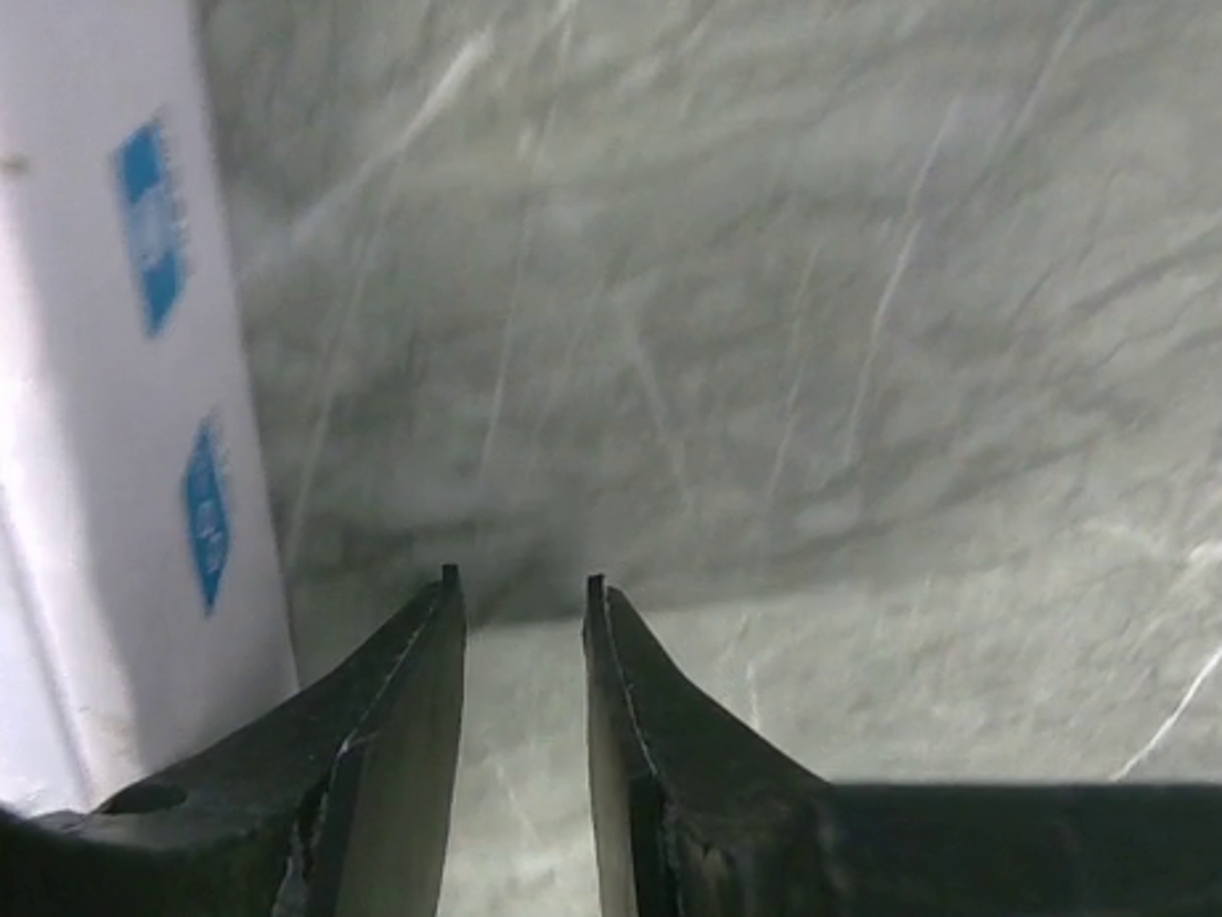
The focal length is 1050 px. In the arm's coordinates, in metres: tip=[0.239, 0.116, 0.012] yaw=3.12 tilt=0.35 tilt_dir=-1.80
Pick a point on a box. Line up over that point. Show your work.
Box: pixel (19, 438)
Where the gripper would land: (517, 589)
Gap right in the image: about -0.048 m
Gap up in the image: about 0.044 m
Image right, in the arm's axes = (cos(yaw), sin(yaw)) = (cos(3.12), sin(3.12)) = (-1.000, 0.022)
Image up, in the arm's axes = (-sin(yaw), cos(yaw)) = (-0.022, -1.000)
Move = gap right * image right + gap up * image up = -0.048 * (-1.000, 0.022) + 0.044 * (-0.022, -1.000) = (0.047, -0.045) m
Target = tip + move = (0.239, 0.116) + (0.047, -0.045) = (0.286, 0.071) m
Length of the move = sqrt(0.047^2 + (-0.045)^2) = 0.065 m
Lined up before moving (within 0.02 m)? 0.065 >= 0.02, so no
